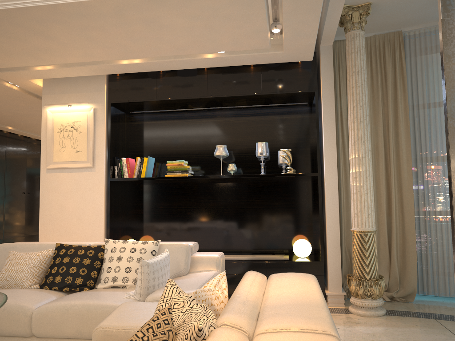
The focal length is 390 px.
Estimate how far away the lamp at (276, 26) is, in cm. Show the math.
Edges: (270, 27), (282, 27)
Physical span ≈ 11.2 cm
Span in the image = 282 − 270 = 12 px
Distance from the camera = focal length × physical span / span in the image = 390 × 11.2 / 12 = 364.0 cm
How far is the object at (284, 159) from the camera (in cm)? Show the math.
Edges: (284, 148), (284, 173)
Physical span ≈ 29.2 cm
Span in the image = 173 − 148 = 25 px
Distance from the camera = focal length × physical span / span in the image = 390 × 29.2 / 25 = 455.5 cm
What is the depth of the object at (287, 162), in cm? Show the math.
Edges: (283, 148), (287, 173)
Physical span ≈ 28.5 cm
Span in the image = √((287 − 283)² + (173 − 148)²) = 25 px
Distance from the camera = focal length × physical span / span in the image = 390 × 28.5 / 25 = 444.6 cm
